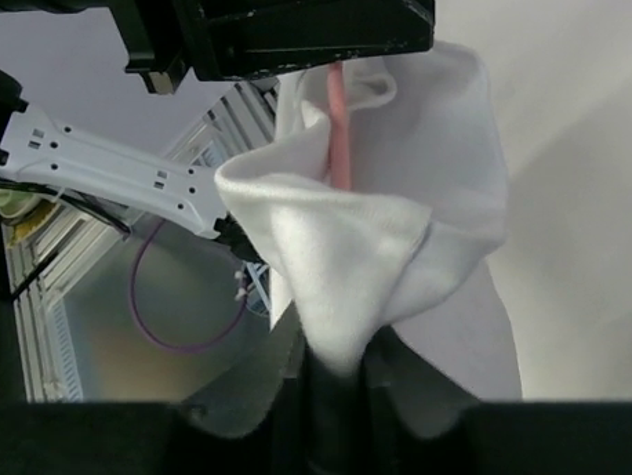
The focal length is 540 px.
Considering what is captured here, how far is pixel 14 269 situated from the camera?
40.11 inches

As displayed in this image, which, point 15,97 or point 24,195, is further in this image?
point 24,195

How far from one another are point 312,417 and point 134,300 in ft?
2.42

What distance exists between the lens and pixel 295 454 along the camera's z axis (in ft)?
0.28

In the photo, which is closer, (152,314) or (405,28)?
(405,28)

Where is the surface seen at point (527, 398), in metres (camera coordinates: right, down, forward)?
(0.184, 0.140, 0.459)

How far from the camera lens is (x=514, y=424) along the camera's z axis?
0.03 m

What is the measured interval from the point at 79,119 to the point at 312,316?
735 mm

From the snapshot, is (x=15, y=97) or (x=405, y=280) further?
(x=15, y=97)

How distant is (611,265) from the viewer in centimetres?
45.2

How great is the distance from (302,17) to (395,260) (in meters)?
0.11

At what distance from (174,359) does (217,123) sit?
346 mm

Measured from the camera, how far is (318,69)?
7.81 inches

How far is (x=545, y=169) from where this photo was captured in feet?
1.67

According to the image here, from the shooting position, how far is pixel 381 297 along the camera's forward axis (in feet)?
0.39

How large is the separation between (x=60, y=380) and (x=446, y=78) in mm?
816

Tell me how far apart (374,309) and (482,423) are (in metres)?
0.08

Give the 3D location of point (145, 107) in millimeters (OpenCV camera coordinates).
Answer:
(-243, -187, 783)

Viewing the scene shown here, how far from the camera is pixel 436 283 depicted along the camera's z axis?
0.12m

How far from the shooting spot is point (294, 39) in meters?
0.20

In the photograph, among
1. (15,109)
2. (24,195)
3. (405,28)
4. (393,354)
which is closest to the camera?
(393,354)

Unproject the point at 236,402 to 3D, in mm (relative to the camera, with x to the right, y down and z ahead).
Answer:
(-11, 24, 79)

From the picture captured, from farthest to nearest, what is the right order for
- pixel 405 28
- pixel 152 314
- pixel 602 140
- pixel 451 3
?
pixel 152 314 > pixel 451 3 > pixel 602 140 > pixel 405 28
